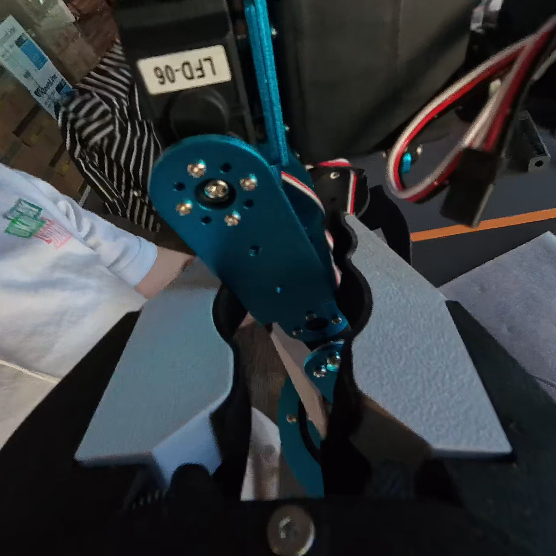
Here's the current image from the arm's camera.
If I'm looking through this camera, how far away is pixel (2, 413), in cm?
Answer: 26 centimetres.
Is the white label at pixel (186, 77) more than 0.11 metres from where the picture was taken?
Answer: No.
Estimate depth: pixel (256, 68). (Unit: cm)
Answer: 8 centimetres.
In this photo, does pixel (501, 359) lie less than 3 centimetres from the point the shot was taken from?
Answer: No.
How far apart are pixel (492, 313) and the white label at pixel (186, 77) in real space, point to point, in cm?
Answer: 34 centimetres.
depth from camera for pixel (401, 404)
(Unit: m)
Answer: 0.07 metres.
